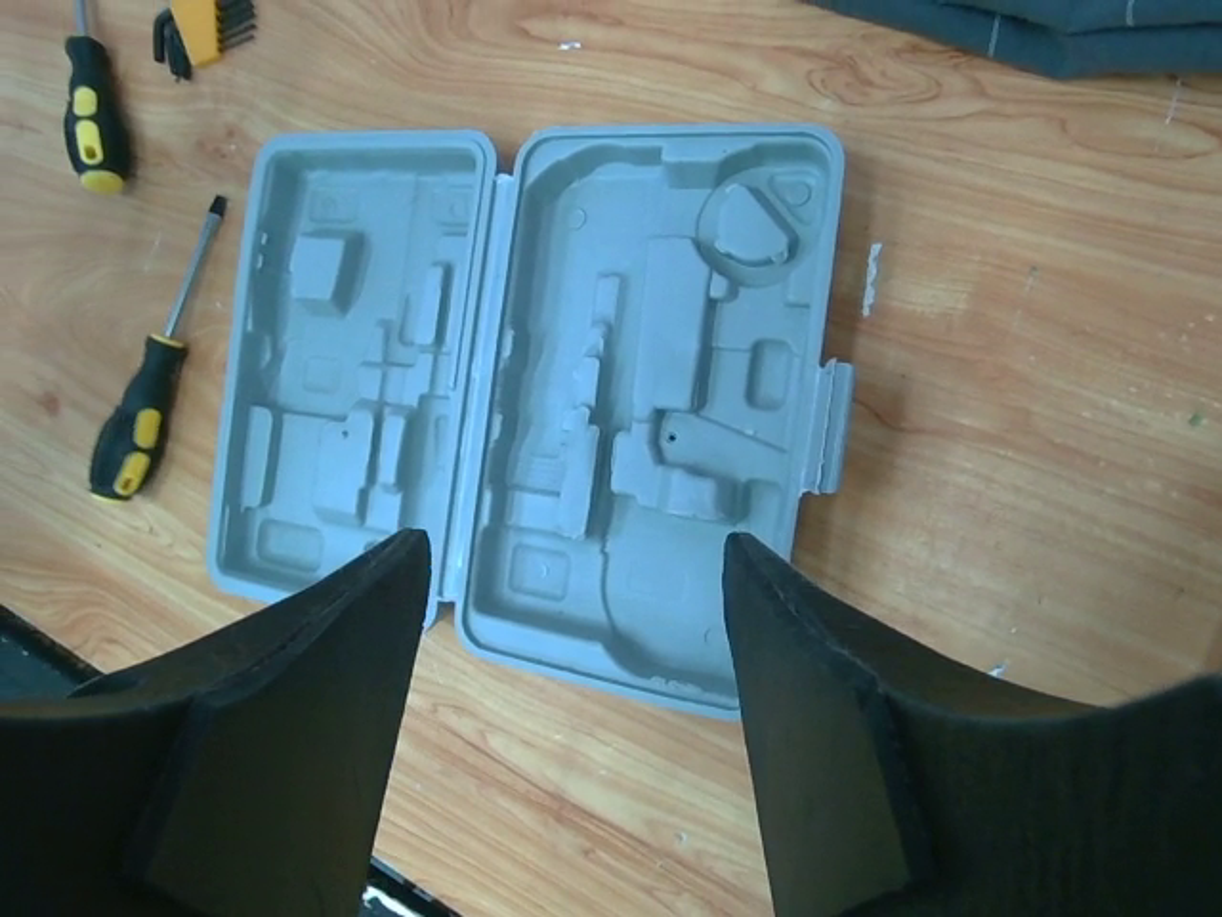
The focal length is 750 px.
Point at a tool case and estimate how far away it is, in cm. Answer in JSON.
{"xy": [548, 367], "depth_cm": 29.3}
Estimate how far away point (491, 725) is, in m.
0.304
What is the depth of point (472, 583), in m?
0.287
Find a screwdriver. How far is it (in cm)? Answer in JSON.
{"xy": [128, 449], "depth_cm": 35.3}
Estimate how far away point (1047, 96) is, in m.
0.244
